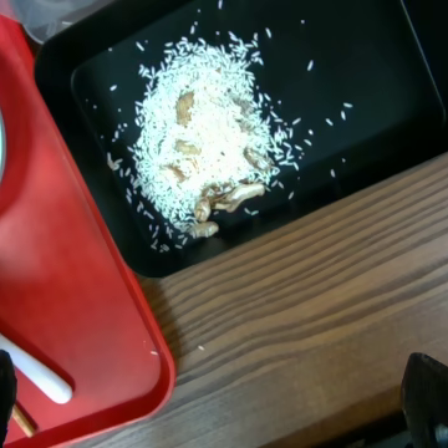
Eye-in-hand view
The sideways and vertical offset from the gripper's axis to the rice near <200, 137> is 0.7cm to the left and 0.2cm up.
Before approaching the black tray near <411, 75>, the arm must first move 14.6cm to the right and 4.8cm up.
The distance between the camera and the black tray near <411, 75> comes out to 29.0cm.
